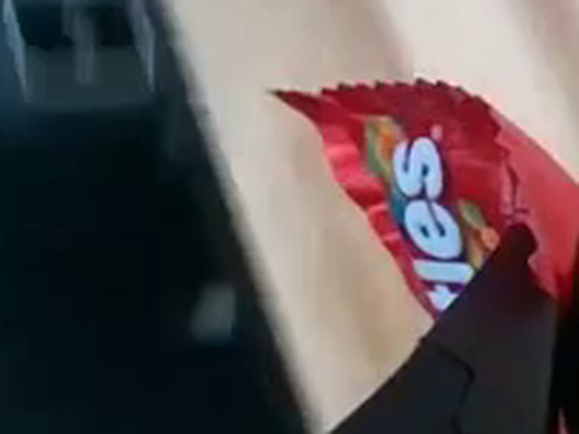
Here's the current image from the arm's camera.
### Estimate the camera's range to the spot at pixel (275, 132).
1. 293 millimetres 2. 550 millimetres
1

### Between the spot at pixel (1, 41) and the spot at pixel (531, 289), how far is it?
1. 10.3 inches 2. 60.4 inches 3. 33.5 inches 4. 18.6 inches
1

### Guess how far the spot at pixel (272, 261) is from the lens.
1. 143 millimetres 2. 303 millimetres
2

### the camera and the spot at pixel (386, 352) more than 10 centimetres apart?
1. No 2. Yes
2

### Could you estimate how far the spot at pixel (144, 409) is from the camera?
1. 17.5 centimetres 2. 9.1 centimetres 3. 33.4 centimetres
3

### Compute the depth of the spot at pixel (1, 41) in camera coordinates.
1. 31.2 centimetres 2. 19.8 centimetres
1

